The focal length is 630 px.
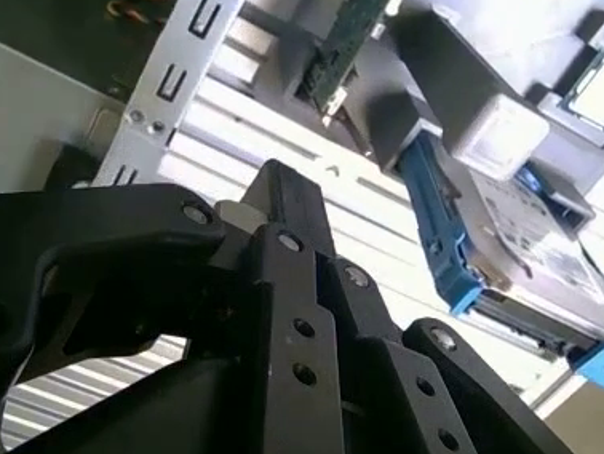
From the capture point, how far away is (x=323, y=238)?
0.435 ft

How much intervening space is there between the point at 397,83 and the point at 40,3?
20.0cm

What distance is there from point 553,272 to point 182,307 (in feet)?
0.746

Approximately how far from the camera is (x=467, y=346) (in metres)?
0.119

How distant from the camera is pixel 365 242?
1.399 feet

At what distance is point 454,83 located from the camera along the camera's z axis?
10.40 inches

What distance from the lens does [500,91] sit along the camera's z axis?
22.5 cm

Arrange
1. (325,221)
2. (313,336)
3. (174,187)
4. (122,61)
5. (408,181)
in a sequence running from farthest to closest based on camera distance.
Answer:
(408,181) > (122,61) > (325,221) > (174,187) > (313,336)

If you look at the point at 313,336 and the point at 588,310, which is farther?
the point at 588,310

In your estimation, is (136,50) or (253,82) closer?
(136,50)

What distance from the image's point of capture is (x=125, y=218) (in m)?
0.100

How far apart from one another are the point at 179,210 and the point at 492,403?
0.061 metres

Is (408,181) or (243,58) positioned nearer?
(408,181)

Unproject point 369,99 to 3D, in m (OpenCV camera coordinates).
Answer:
(0.039, -0.073, 0.366)

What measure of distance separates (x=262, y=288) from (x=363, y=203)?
31.7cm

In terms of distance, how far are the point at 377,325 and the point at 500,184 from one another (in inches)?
10.43

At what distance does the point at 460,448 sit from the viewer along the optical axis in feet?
0.274

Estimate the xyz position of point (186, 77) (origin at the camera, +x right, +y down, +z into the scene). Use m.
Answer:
(-0.034, -0.044, 0.184)

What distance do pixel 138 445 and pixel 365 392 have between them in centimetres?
4.0

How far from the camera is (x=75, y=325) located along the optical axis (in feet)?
0.315

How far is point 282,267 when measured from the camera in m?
0.110

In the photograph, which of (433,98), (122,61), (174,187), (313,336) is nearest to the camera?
(313,336)

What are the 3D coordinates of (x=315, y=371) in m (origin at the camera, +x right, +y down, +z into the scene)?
(0.002, 0.019, 0.084)
